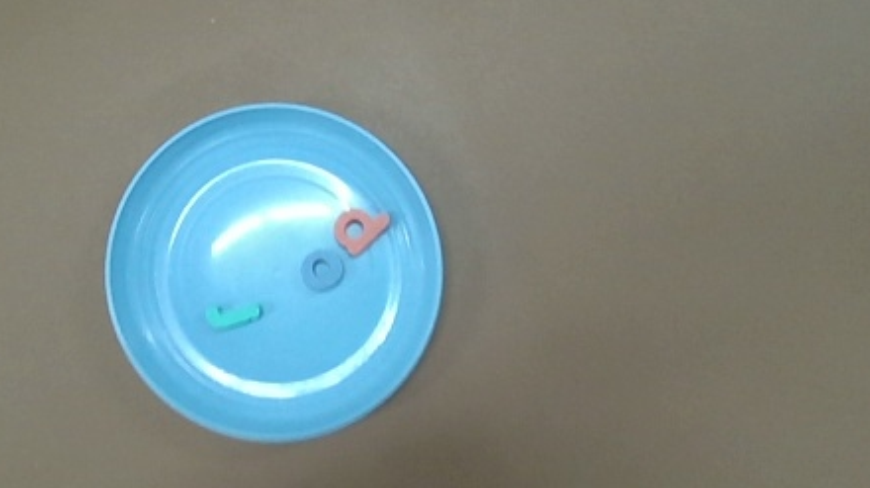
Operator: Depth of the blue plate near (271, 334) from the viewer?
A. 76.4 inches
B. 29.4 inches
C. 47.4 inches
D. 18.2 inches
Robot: D
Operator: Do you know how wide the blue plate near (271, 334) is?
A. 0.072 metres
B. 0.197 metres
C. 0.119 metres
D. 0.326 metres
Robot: B
